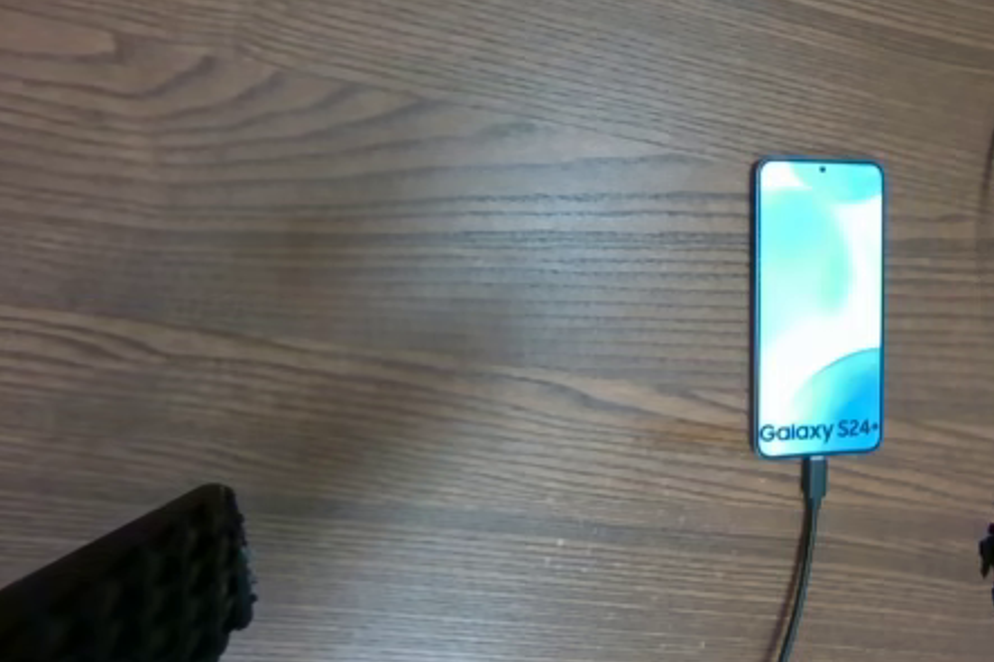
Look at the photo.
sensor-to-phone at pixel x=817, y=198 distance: 387 millimeters
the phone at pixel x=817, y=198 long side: 157 millimeters
